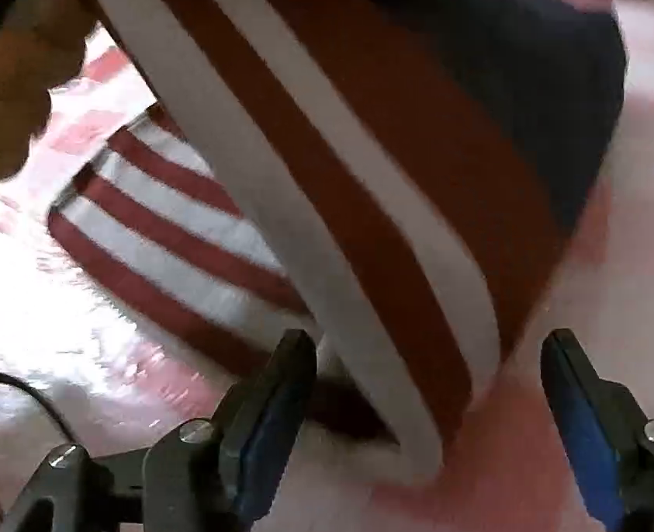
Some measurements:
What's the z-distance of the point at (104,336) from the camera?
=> 209 mm.
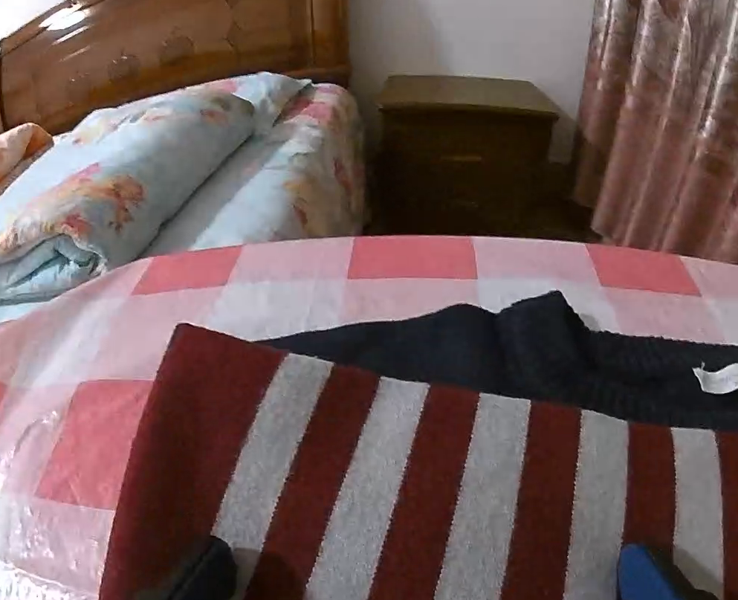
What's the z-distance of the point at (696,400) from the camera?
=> 129 mm.
